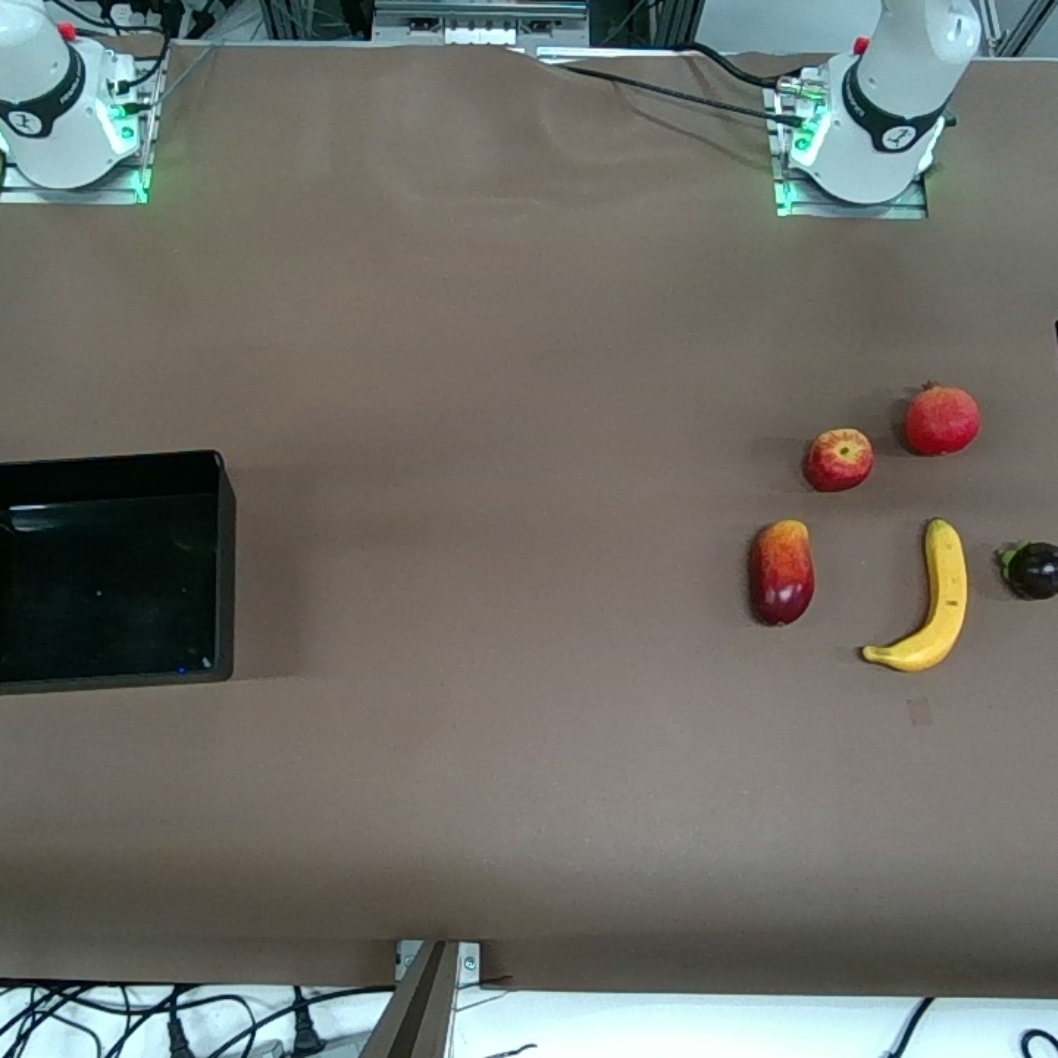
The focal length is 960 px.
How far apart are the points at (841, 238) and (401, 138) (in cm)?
58.7
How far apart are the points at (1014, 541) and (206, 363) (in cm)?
97.8
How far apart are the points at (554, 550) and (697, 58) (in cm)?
75.3
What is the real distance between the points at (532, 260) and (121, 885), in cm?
86.7
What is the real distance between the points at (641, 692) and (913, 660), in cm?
29.4
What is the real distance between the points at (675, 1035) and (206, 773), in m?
0.545
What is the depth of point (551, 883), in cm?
98.8
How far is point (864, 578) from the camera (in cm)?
109.0
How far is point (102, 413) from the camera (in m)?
1.158
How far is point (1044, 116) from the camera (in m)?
1.301
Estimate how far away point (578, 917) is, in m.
0.977
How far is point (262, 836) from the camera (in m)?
1.005
